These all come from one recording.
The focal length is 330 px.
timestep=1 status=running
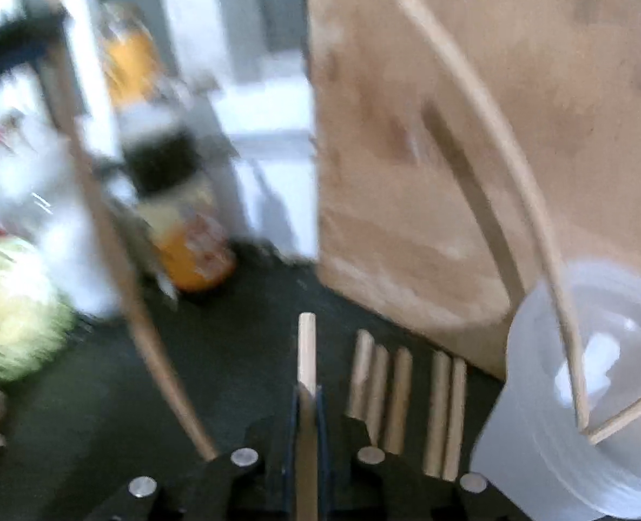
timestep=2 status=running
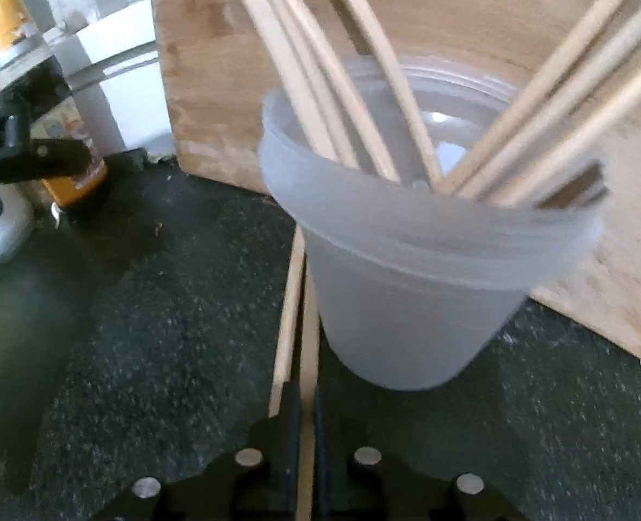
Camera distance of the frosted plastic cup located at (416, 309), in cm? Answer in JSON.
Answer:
{"answer_cm": 7.3}
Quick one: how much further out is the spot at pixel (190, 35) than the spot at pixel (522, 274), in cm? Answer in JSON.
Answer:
{"answer_cm": 10.5}
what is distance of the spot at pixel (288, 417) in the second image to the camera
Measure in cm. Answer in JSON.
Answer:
{"answer_cm": 9.1}
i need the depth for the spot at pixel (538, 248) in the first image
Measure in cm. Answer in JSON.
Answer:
{"answer_cm": 12.6}
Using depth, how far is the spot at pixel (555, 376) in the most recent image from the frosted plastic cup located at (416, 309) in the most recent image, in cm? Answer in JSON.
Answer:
{"answer_cm": 11.4}
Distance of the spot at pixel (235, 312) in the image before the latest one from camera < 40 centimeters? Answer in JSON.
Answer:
{"answer": true}
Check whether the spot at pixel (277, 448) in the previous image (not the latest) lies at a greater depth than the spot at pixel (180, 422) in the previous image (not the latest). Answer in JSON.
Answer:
{"answer": false}
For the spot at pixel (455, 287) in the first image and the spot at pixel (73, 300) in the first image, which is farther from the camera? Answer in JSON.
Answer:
{"answer": "spot at pixel (73, 300) in the first image"}
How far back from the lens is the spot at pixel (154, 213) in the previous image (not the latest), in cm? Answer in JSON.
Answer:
{"answer_cm": 20.9}
